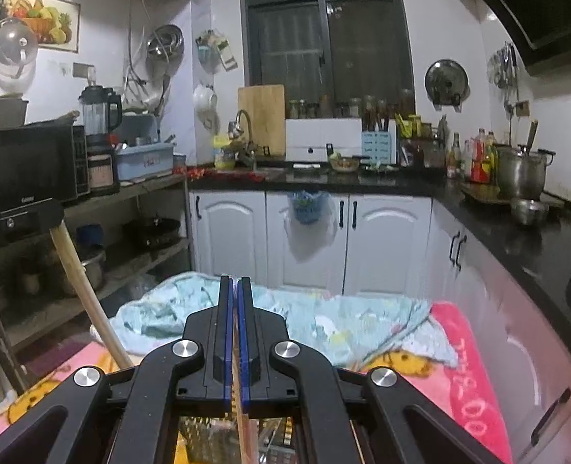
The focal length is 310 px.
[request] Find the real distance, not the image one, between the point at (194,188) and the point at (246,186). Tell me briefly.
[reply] My estimate is 0.30 meters.
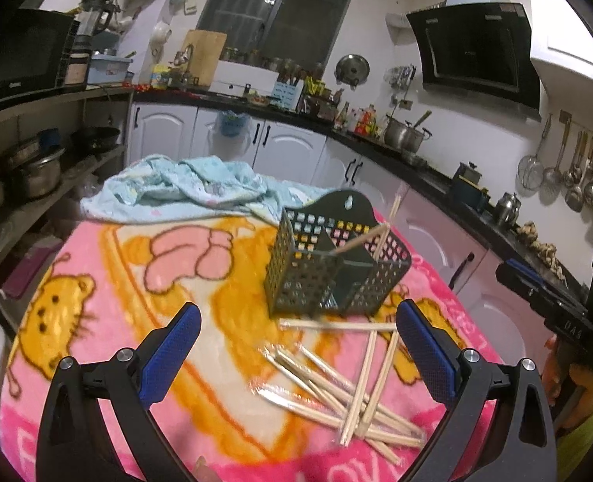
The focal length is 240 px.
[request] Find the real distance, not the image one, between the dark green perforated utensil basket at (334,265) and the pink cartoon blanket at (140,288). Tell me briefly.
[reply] My estimate is 0.25 meters.
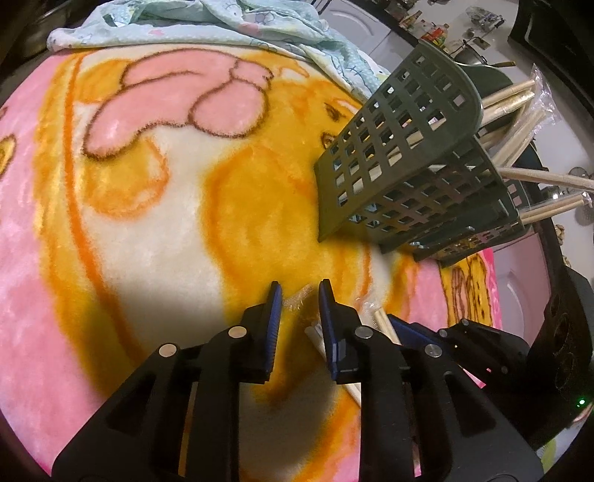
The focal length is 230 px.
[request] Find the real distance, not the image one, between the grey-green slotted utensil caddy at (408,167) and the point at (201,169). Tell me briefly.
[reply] My estimate is 0.11 meters.
